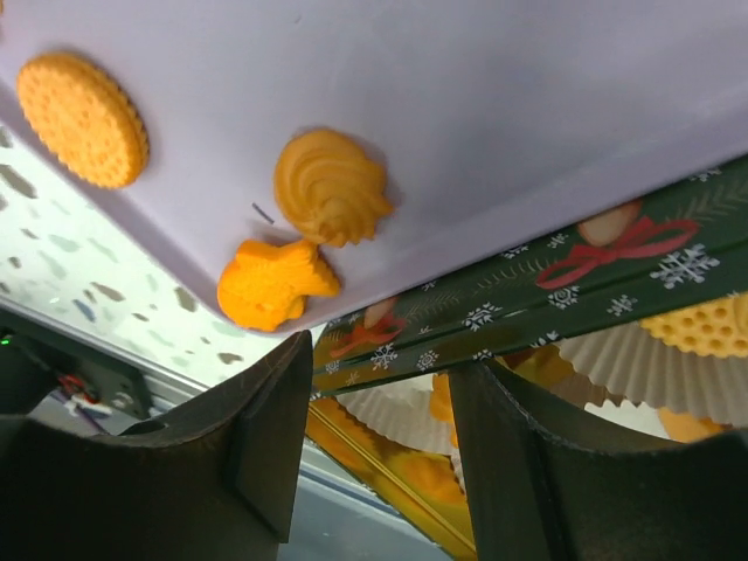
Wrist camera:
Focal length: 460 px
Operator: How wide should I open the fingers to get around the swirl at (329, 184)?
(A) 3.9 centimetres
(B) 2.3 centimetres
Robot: A
